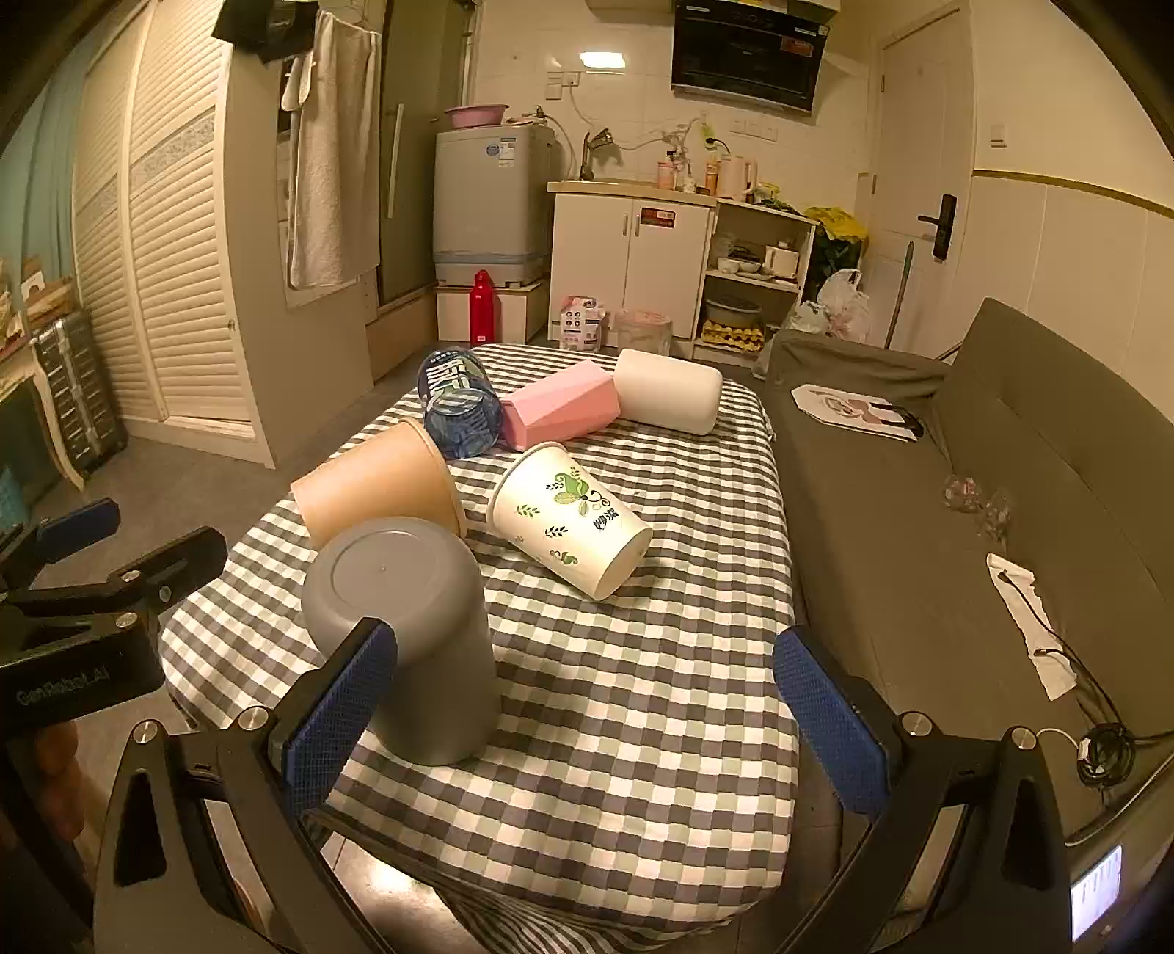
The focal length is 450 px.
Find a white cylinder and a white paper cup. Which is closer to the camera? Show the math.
White cylinder: at (662, 392), depth ≈ 41.2 cm
White paper cup: at (548, 505), depth ≈ 25.1 cm
Comparison: 25.1 < 41.2
Closer: white paper cup
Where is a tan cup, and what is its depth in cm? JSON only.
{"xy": [397, 475], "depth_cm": 23.7}
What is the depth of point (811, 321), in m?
1.788
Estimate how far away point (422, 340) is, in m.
2.005
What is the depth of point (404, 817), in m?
0.150
